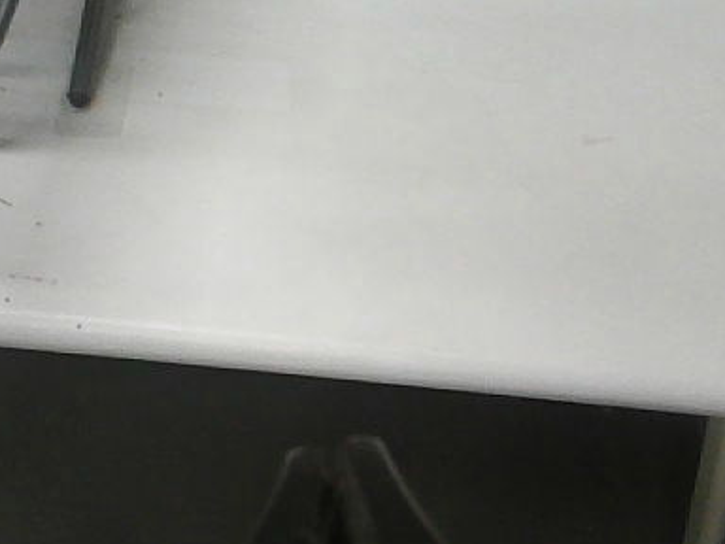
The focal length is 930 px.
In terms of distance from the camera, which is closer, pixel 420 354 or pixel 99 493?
pixel 420 354

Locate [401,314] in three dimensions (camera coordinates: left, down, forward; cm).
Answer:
(-1.6, 1.8, 39.5)

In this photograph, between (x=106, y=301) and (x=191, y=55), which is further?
(x=191, y=55)

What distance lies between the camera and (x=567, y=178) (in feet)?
1.431

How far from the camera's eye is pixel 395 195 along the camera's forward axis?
423mm

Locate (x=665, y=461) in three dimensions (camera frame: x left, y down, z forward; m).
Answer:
(-0.360, 0.226, 1.131)

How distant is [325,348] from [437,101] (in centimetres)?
14.1

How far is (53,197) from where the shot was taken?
405mm

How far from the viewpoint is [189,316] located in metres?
0.385

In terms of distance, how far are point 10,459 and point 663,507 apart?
0.763 metres

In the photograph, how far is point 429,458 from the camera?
1.109 m

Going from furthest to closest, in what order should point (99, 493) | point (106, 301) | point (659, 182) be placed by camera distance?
point (99, 493) > point (659, 182) > point (106, 301)

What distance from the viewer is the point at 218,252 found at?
1.314 ft

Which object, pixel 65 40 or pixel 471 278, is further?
pixel 65 40

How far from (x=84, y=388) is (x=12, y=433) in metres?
0.102

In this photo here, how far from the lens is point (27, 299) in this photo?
38.1 centimetres

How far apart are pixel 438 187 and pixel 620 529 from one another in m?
0.790

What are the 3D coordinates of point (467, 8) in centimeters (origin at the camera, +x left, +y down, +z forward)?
(-5.4, -13.5, 48.0)

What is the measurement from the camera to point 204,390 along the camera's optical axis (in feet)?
3.424

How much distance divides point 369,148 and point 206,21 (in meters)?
0.108

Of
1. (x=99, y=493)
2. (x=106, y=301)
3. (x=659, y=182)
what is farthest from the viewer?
(x=99, y=493)

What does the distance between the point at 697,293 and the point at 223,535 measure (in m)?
0.772

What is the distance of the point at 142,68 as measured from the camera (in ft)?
1.449
